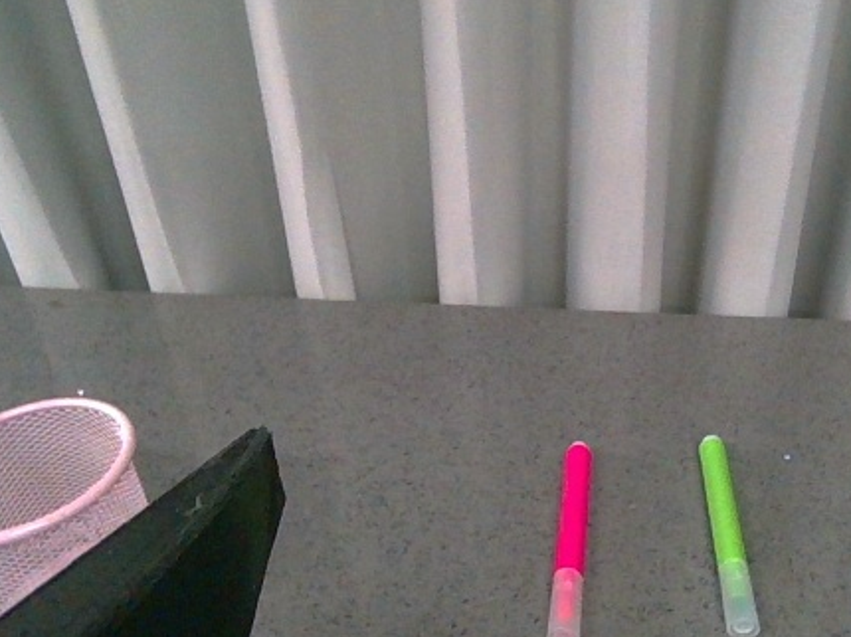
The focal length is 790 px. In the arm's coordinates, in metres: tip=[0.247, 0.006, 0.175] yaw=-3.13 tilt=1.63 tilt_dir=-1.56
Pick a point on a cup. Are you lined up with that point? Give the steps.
Cup: pixel (22, 501)
Spot straight below the gripper: below the image
Offset right in the image ≈ -0.258 m
Offset up in the image ≈ 0.206 m
Image right, in the arm's axes = (cos(yaw), sin(yaw)) = (cos(-3.13), sin(-3.13)) = (-1.000, -0.012)
Image up, in the arm's axes = (-sin(yaw), cos(yaw)) = (0.012, -1.000)
Move = offset right × image right + offset up × image up = -0.258 × (-1.000, -0.012) + 0.206 × (0.012, -1.000) = (0.260, -0.203) m
New position = tip + move = (0.247, 0.006) + (0.260, -0.203) = (0.507, -0.197) m
Distance to move = √(0.260² + (-0.203)²) = 0.330 m
Lined up (within 0.02 m)? 0.330 ≥ 0.02, so no
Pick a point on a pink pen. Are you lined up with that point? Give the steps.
Pink pen: pixel (568, 543)
Spot straight below the gripper: below the image
Offset right in the image ≈ 0.007 m
Offset up in the image ≈ 0.230 m
Image right, in the arm's axes = (cos(yaw), sin(yaw)) = (cos(-3.13), sin(-3.13)) = (-1.000, -0.012)
Image up, in the arm's axes = (-sin(yaw), cos(yaw)) = (0.012, -1.000)
Move = offset right × image right + offset up × image up = 0.007 × (-1.000, -0.012) + 0.230 × (0.012, -1.000) = (-0.004, -0.230) m
New position = tip + move = (0.247, 0.006) + (-0.004, -0.230) = (0.243, -0.224) m
Distance to move = √((-0.004)² + (-0.230)²) = 0.230 m
Lined up (within 0.02 m)? 0.230 ≥ 0.02, so no
